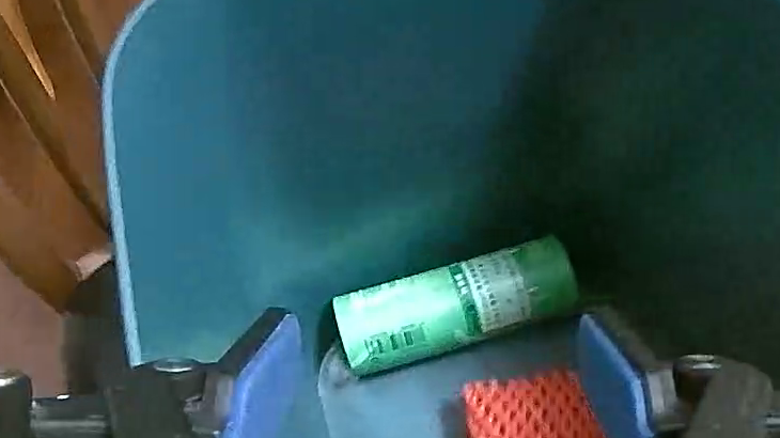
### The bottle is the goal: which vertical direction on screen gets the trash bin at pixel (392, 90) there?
down

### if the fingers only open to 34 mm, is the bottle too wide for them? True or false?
true

